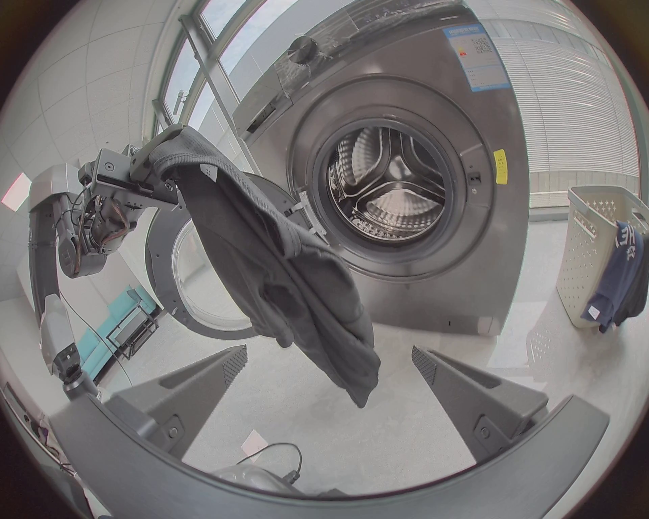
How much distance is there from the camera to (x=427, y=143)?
0.752 feet

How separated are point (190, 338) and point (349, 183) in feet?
5.01

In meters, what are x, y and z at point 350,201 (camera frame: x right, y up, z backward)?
(0.100, 0.231, -0.684)

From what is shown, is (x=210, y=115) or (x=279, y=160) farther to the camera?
(x=210, y=115)

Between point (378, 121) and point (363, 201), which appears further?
point (363, 201)

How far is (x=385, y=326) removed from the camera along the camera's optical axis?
0.59m

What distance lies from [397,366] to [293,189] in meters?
0.59

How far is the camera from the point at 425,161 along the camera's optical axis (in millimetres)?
457

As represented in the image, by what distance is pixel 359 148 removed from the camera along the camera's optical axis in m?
0.55

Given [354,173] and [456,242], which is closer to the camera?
[456,242]

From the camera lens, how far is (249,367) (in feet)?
2.23

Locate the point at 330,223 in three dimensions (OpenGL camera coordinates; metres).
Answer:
(0.013, 0.093, -0.456)

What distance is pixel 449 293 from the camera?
371 millimetres

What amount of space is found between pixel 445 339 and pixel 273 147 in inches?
28.86

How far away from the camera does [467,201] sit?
0.814 ft

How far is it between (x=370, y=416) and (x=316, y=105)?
74.4 cm

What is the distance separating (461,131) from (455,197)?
113mm

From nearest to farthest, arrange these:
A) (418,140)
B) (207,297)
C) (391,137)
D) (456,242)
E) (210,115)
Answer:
(418,140) < (456,242) < (207,297) < (391,137) < (210,115)

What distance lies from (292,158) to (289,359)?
705mm

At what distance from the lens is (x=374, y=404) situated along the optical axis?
1.282ft

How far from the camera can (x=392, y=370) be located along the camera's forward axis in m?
0.46

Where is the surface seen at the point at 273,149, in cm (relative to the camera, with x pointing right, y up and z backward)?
(-13.1, 27.5, -38.9)

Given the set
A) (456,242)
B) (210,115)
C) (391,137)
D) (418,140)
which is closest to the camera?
(418,140)
